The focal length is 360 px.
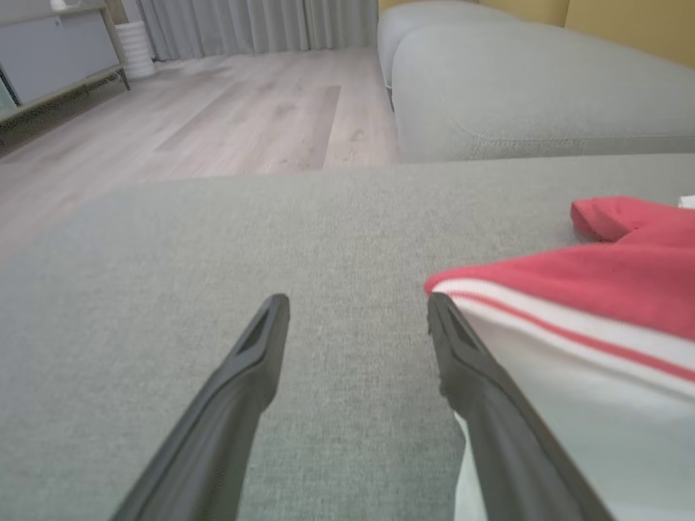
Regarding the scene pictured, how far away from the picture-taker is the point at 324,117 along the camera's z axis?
1647 mm

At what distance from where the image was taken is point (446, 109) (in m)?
0.593

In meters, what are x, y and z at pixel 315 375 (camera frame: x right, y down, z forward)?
(-0.014, 0.051, 0.154)

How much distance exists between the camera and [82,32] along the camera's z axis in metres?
2.000

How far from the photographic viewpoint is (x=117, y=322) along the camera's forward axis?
0.642ft

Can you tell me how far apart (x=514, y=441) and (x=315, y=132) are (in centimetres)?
155.5

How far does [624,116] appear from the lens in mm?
471

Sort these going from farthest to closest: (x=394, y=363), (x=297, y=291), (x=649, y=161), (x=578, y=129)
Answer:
(x=578, y=129), (x=649, y=161), (x=297, y=291), (x=394, y=363)

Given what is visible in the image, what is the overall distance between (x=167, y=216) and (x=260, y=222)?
0.085 meters

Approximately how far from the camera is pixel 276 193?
30.0cm

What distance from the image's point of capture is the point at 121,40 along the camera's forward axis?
246.6 centimetres

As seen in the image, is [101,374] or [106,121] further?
[106,121]

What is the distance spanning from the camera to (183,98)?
2142 millimetres

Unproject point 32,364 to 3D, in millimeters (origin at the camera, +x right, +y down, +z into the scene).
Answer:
(-164, 54, 180)

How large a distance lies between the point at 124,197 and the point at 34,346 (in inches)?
7.07

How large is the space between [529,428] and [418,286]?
0.419ft

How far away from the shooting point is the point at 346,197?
28.1 centimetres

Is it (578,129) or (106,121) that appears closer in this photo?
(578,129)

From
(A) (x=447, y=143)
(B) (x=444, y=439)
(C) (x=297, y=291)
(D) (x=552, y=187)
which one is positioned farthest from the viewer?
(A) (x=447, y=143)

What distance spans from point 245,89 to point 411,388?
94.62 inches

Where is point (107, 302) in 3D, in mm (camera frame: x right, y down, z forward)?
(-143, 25, 210)

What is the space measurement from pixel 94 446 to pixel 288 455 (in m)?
0.082

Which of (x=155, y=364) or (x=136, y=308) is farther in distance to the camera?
(x=136, y=308)
